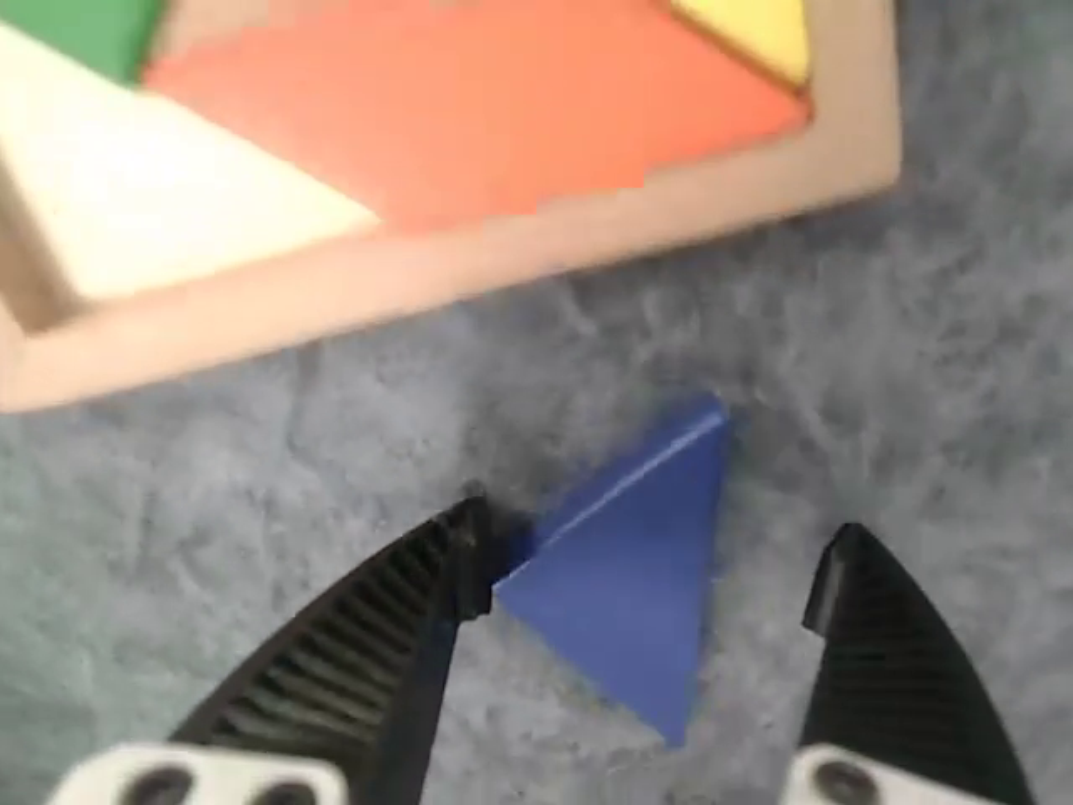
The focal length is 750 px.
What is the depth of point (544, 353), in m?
0.108
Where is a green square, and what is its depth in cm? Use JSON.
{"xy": [106, 34], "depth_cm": 8.0}
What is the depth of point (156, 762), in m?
0.072
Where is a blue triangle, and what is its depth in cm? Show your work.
Position in the image: (612, 587)
Endpoints: (528, 546), (712, 573)
Apparent span = sqrt((712 - 528)**2 + (573 - 546)**2) = 186 px
True span ~ 2.8 cm
Depth = focal length * true span / apparent span = 750 * 2.8 / 186 = 11.3 cm
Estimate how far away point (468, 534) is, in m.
0.109
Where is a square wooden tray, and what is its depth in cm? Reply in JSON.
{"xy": [69, 347], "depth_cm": 9.9}
